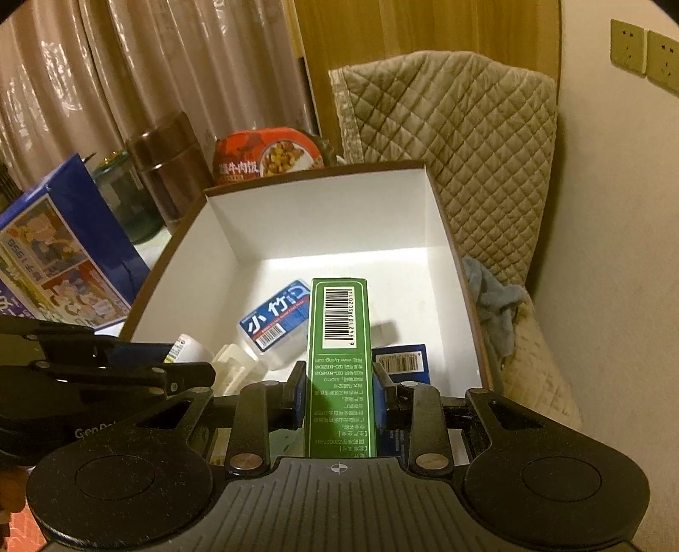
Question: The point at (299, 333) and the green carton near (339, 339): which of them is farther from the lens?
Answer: the point at (299, 333)

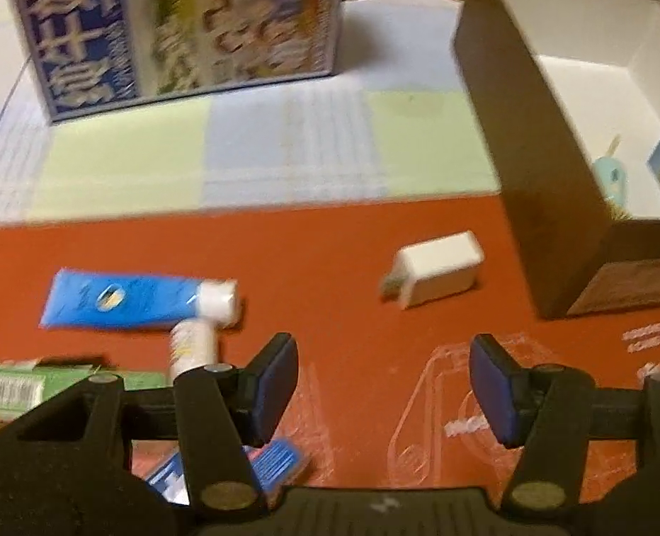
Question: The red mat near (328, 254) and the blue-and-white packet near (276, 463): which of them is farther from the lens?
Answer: the red mat

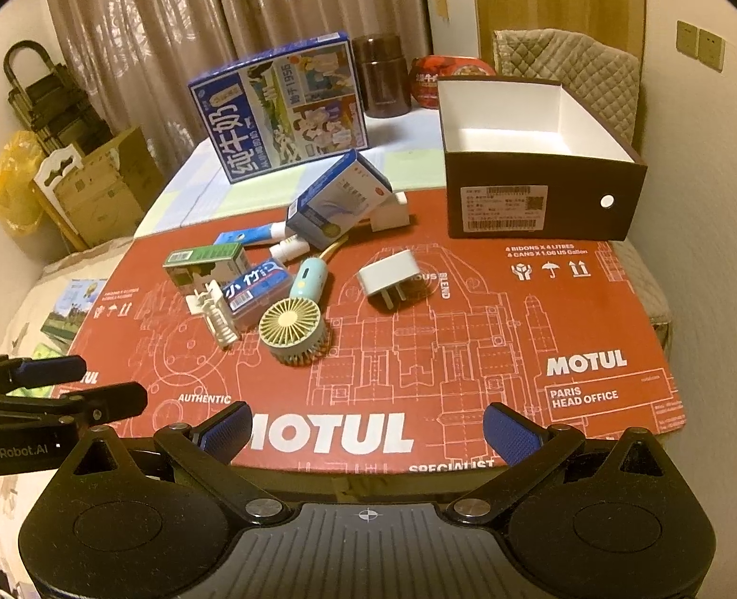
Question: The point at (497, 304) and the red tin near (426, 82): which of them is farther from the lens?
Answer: the red tin near (426, 82)

